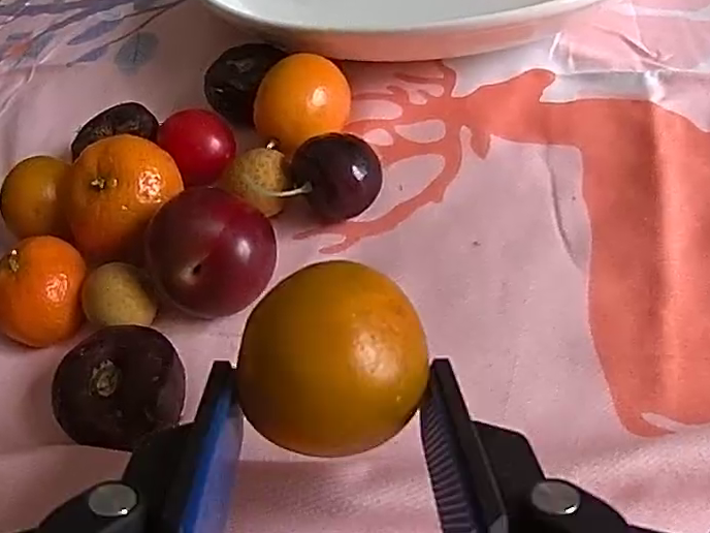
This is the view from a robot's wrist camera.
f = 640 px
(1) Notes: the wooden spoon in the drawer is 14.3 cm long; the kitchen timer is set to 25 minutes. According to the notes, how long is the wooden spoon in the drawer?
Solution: 14.3 cm long
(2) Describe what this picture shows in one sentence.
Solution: A gripper holds a round orange-brown fruit above a pink cloth with a red deer print, with a group of assorted fruit to the left and part of a white dish at the top.
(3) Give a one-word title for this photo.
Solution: Fruit
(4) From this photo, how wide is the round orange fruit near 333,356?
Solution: 3.4 cm.
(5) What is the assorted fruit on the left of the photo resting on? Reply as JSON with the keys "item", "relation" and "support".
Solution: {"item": "assorted fruit", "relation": "on", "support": "pink cloth"}
